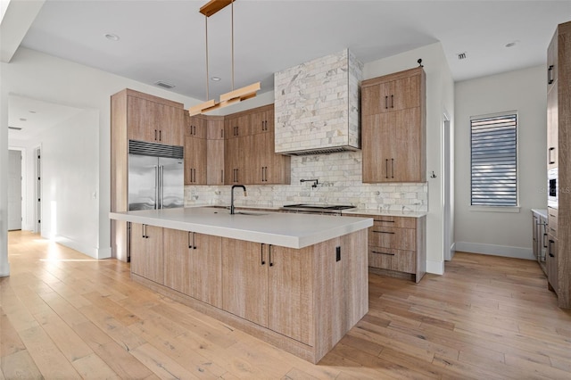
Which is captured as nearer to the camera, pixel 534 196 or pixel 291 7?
pixel 291 7

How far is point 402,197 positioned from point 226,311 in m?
2.94

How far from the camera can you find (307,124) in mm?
4492

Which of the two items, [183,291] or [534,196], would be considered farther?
[534,196]

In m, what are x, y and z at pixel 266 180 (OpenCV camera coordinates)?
(-0.36, -0.18, 5.46)

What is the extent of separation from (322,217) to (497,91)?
4460 millimetres

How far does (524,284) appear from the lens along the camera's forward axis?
11.4 feet

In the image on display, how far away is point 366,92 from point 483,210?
306 cm

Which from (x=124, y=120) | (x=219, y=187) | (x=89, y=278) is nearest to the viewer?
(x=89, y=278)

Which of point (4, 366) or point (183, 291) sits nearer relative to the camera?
point (4, 366)

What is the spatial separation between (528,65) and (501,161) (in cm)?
155

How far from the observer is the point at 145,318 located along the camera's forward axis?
8.39 ft

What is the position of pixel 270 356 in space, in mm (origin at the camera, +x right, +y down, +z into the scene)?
(-100, 1131, 1966)

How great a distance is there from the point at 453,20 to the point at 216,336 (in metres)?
4.13

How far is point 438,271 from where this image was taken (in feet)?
12.8

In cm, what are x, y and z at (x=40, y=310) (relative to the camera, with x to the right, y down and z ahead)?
(-229, 113, 270)

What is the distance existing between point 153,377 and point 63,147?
236 inches

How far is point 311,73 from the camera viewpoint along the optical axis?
14.6 feet

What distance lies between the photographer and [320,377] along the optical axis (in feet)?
5.75

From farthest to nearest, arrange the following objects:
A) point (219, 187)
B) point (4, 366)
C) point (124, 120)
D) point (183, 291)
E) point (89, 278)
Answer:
point (219, 187)
point (124, 120)
point (89, 278)
point (183, 291)
point (4, 366)

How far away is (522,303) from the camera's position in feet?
9.46

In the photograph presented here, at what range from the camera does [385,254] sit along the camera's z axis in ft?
12.4

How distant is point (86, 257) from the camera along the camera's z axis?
16.0 feet
